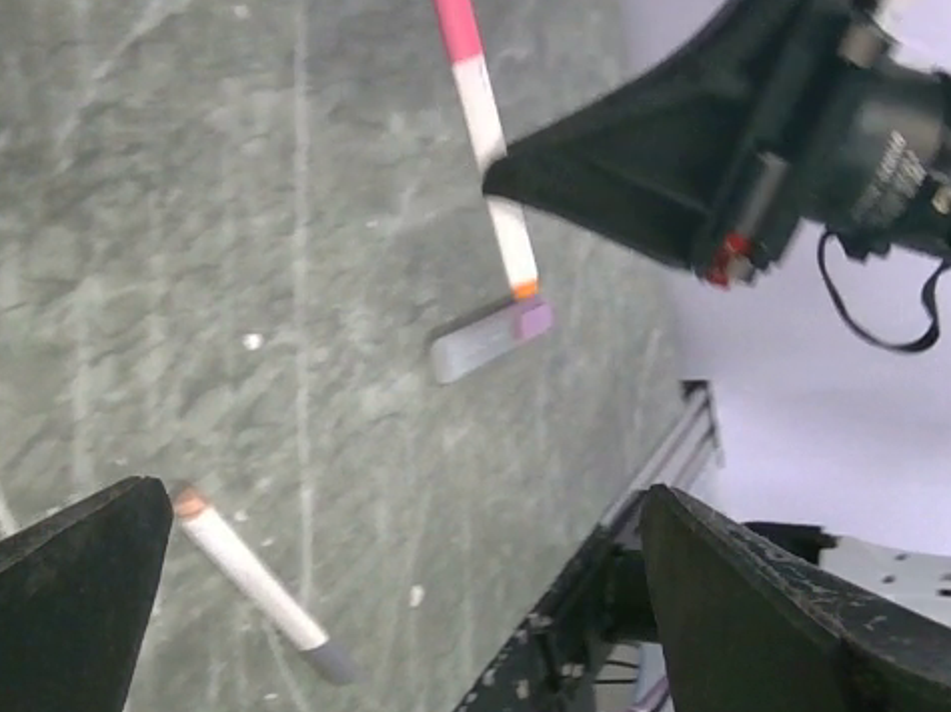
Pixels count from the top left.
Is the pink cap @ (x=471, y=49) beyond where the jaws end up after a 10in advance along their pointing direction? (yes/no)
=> No
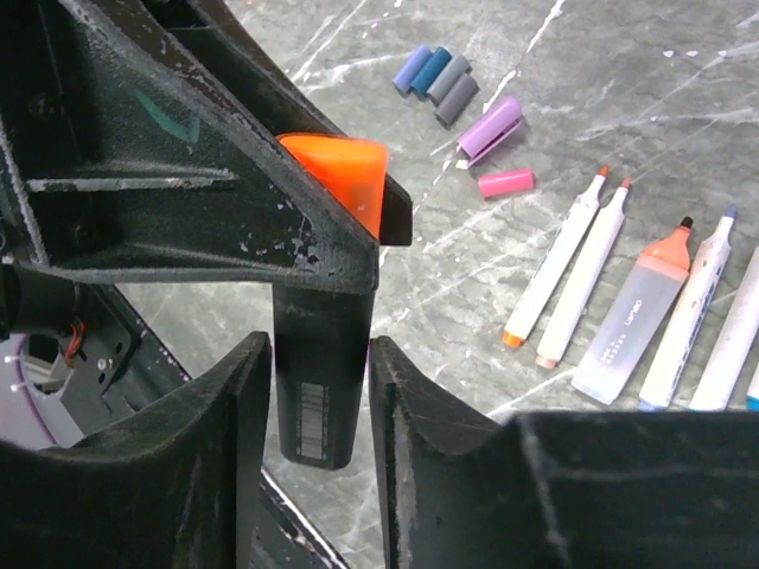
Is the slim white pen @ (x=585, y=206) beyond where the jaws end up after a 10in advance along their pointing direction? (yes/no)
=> No
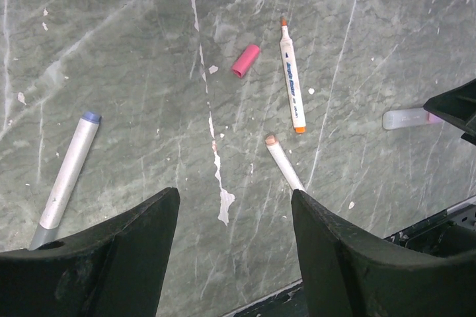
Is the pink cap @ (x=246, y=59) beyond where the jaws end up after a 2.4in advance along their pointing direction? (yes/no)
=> Yes
